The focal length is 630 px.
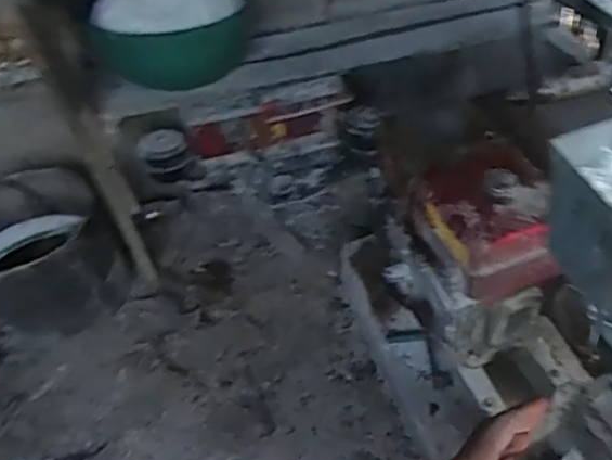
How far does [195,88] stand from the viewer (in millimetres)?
1860

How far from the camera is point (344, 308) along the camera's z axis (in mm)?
1848

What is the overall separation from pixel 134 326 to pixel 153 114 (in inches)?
25.03

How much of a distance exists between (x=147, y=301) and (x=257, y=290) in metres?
0.343

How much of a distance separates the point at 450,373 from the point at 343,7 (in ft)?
4.274

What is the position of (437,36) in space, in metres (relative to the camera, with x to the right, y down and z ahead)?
(0.404, -0.586, 1.887)

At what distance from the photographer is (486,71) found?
7.645ft

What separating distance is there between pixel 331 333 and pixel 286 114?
684 mm

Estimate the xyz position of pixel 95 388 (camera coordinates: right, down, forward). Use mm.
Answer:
(-524, 418, 1828)

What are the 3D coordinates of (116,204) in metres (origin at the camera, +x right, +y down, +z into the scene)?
(-0.479, -0.066, 1.857)

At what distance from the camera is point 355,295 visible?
1.805 meters

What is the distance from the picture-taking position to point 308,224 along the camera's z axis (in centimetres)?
210.3

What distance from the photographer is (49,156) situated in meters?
2.184

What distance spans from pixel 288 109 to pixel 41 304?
849mm

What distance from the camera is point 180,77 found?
5.919 feet

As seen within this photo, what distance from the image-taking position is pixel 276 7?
1979mm

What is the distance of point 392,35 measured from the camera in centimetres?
184.5

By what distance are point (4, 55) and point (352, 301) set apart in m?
1.248
